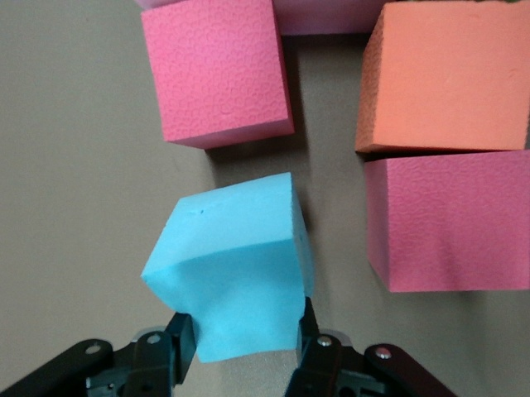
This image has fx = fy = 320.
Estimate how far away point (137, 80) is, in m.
0.208
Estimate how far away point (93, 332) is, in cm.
23.2
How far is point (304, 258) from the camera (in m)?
0.143
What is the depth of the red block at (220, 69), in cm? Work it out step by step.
True size ≈ 5.9 cm
Edge pixels: (154, 82), (281, 58)
Size in pixels = √((281 - 154)² + (82 - 58)²) = 129 px
Distance = focal length · true size / size in pixels = 320 · 5.9 / 129 = 14.6 cm
